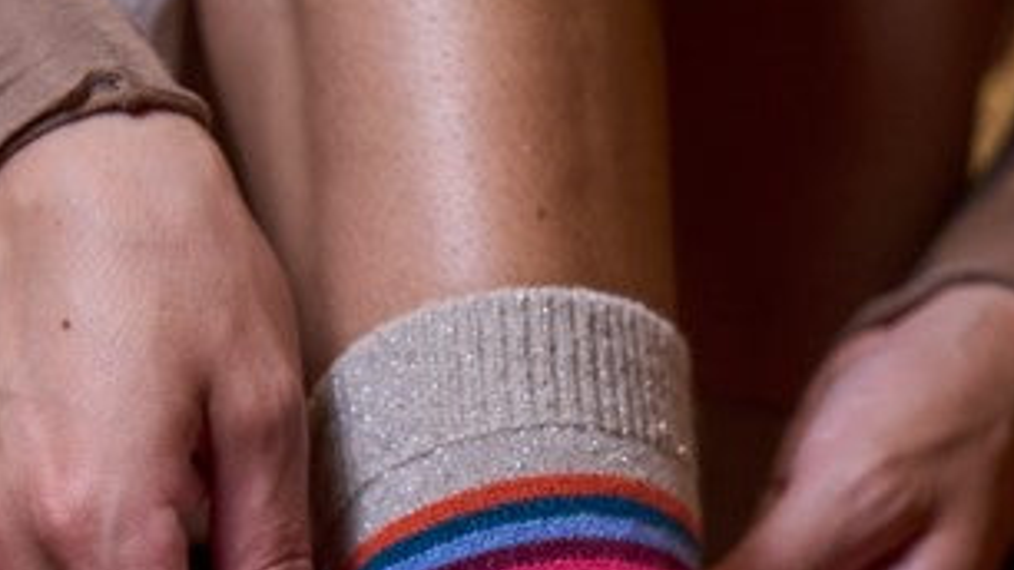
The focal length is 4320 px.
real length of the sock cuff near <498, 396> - 79 millimeters
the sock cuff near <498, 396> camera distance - 891 millimeters
